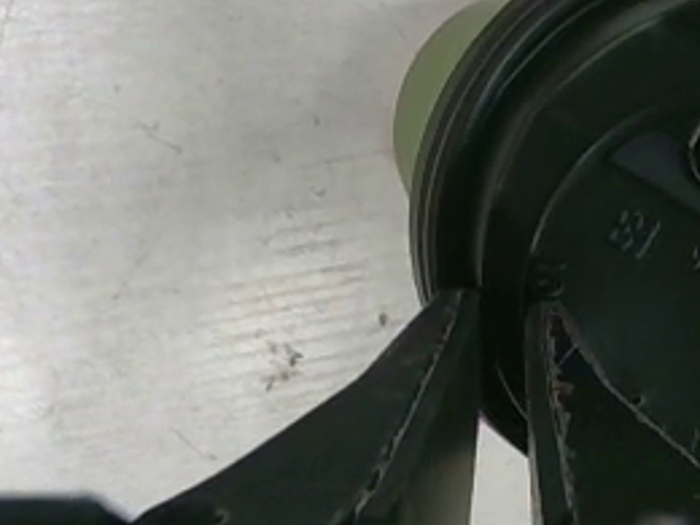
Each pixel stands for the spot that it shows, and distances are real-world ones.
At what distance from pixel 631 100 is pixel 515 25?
2.0 centimetres

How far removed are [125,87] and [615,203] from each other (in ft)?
0.446

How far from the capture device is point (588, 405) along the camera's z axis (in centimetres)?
9.9

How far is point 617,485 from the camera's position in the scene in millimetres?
80

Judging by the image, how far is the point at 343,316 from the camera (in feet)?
0.877

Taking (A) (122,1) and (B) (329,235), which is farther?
(B) (329,235)

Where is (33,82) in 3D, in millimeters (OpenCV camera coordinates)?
(-68, -40, 242)

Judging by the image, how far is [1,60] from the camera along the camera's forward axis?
0.789 ft

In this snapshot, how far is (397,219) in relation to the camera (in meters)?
0.262

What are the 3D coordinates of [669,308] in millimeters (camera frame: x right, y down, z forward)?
(47, 7, 151)

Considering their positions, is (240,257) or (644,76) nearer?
(644,76)

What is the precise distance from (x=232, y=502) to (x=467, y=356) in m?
0.058

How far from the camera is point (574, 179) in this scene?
141mm

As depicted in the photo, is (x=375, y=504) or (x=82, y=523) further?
(x=375, y=504)

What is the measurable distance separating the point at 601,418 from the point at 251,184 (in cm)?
16.8

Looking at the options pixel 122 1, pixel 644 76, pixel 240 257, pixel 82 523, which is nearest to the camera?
pixel 82 523

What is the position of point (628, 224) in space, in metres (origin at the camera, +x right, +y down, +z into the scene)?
(0.039, -0.005, 0.146)

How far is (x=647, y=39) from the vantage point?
0.135m

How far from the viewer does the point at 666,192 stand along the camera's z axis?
0.474 ft

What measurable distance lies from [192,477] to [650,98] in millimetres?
174

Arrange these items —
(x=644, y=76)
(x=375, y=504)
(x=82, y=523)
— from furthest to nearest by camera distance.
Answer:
(x=644, y=76)
(x=375, y=504)
(x=82, y=523)

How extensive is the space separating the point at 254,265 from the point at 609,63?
140 mm

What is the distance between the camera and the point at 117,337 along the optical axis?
0.858ft
